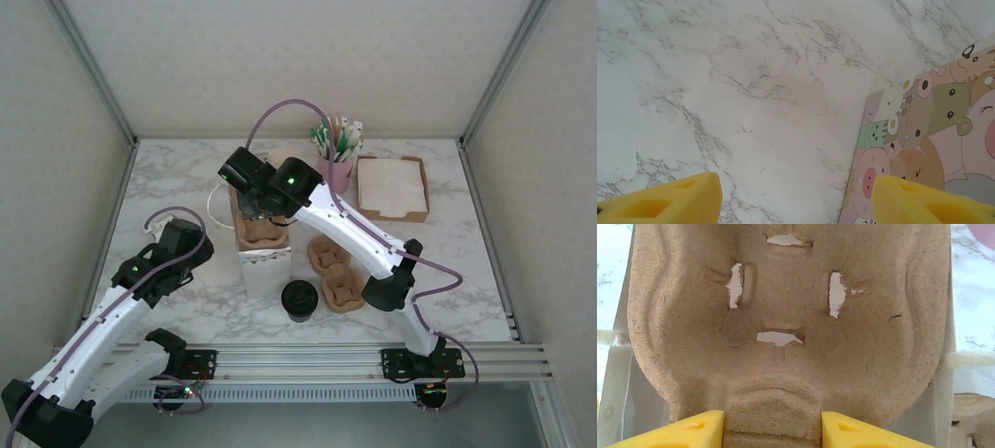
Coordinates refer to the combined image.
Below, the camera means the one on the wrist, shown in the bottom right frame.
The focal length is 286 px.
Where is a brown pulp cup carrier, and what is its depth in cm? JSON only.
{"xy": [785, 306], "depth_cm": 12.6}
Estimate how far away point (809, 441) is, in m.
0.087
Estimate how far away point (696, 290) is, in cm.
10.0
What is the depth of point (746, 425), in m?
0.086
